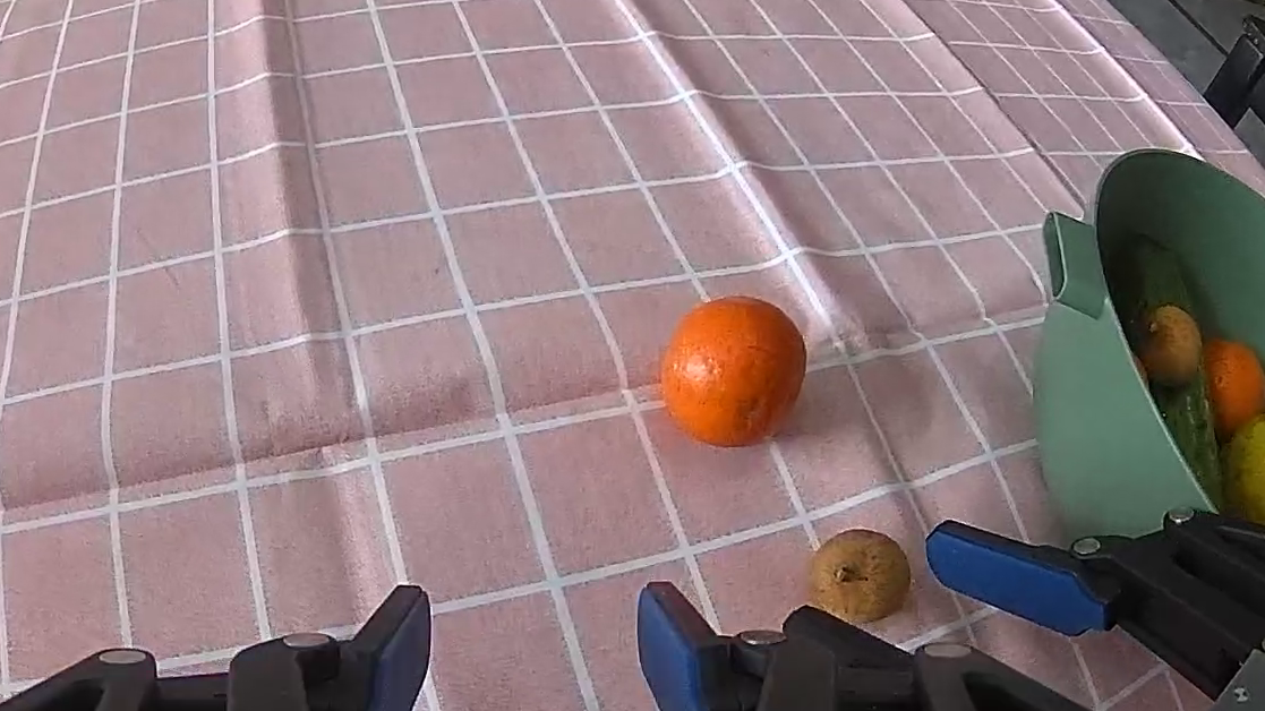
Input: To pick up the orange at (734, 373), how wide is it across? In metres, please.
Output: 0.041 metres
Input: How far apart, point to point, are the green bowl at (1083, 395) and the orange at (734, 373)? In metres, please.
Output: 0.104 metres
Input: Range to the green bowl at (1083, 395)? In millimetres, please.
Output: 202 millimetres
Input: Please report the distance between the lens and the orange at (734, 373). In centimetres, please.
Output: 21.9 centimetres
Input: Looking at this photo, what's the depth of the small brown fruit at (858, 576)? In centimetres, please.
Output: 20.6 centimetres
